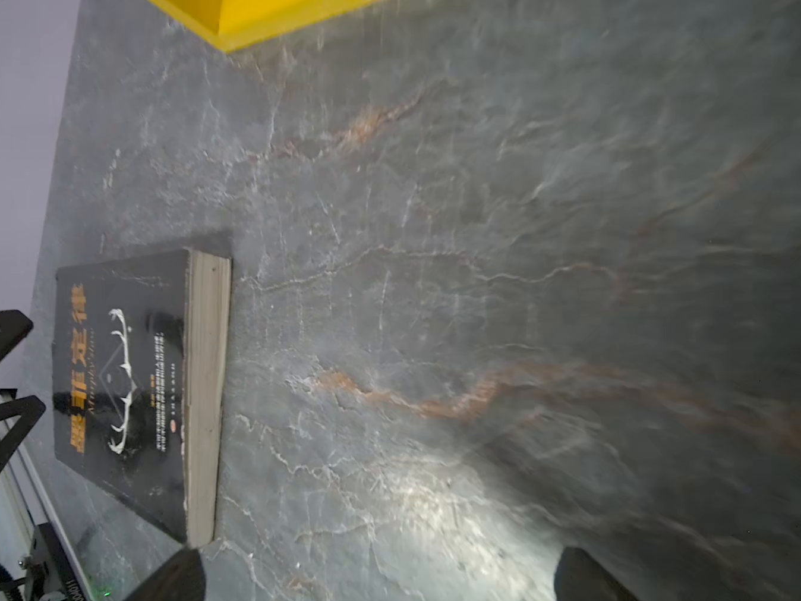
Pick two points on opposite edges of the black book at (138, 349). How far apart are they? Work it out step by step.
Real size ≈ 14.5 cm
Edges: (130, 507), (144, 256)
Size in the image = √((144 - 130)² + (507 - 256)²) = 251 px
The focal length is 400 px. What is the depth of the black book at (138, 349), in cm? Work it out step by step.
Distance from the camera = focal length × real size / size in the image = 400 × 14.5 / 251 = 23.1 cm
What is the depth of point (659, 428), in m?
0.103
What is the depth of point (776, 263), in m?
0.092
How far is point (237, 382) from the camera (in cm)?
21.1
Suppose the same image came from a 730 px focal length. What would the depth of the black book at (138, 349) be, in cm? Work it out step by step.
Distance from the camera = focal length × real size / size in the image = 730 × 14.5 / 251 = 42.2 cm
